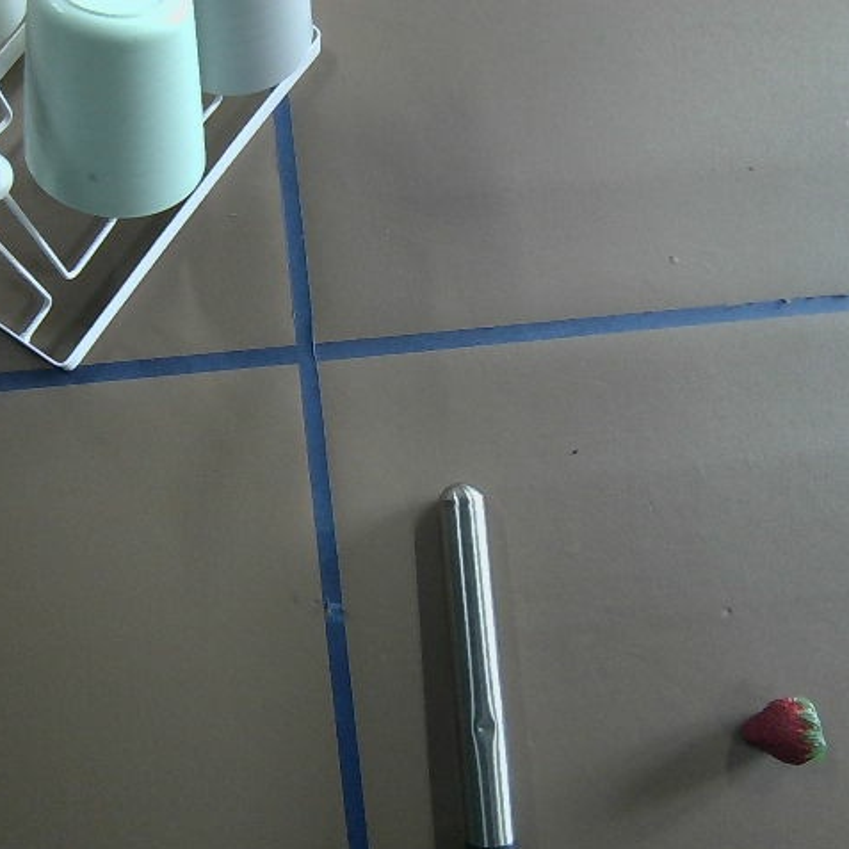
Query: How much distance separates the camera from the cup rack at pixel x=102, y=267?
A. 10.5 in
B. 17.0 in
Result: B
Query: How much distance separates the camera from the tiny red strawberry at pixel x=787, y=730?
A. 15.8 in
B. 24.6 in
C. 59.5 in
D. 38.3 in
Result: A
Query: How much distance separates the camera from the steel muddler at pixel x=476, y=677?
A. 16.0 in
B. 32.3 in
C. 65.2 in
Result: A
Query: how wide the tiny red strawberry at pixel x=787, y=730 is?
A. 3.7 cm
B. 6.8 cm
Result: A
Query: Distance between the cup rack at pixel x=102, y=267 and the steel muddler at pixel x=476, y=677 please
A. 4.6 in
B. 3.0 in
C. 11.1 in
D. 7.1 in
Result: C
